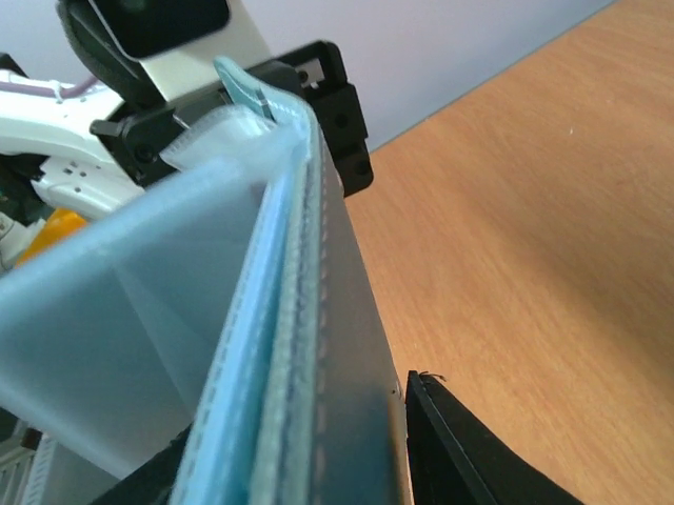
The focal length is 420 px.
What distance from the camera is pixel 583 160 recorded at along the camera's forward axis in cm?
48.2

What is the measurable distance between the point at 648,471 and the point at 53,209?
59.0 cm

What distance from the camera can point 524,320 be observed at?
0.400m

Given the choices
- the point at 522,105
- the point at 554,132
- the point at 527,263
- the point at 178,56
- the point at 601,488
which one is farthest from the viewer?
the point at 522,105

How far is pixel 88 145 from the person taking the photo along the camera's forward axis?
31.0 centimetres

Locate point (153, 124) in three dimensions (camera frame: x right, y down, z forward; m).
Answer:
(-0.070, -0.048, 0.159)

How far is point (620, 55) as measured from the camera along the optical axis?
0.559 meters

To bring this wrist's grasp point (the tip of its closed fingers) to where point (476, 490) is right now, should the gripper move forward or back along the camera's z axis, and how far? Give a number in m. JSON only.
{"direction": "back", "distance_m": 0.044}

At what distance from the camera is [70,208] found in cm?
43.1

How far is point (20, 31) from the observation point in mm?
543

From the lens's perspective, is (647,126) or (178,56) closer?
(178,56)

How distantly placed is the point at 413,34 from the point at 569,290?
480mm

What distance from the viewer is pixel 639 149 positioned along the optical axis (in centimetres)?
45.4

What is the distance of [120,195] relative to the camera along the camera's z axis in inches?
16.87

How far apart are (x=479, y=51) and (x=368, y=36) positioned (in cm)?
20.2

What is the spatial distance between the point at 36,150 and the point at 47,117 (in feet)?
0.167

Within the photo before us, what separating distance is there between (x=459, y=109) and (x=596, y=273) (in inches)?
14.37

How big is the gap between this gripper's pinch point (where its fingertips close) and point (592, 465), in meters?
0.315

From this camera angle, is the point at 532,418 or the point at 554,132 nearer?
the point at 532,418

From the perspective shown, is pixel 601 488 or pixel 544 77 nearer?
pixel 601 488

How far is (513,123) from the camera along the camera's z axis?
1.897 ft

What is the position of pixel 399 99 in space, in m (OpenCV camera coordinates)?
(0.115, -0.264, 0.726)

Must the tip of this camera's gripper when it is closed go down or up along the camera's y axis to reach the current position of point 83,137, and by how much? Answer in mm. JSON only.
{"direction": "up", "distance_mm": 118}

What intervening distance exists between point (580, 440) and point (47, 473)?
0.688 m

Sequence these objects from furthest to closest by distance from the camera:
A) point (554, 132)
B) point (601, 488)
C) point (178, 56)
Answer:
point (554, 132), point (601, 488), point (178, 56)

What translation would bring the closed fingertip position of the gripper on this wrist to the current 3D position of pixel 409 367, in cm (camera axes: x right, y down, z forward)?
(7.7, 8.9, 33.4)

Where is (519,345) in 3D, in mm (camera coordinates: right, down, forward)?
(175, 91, 389)
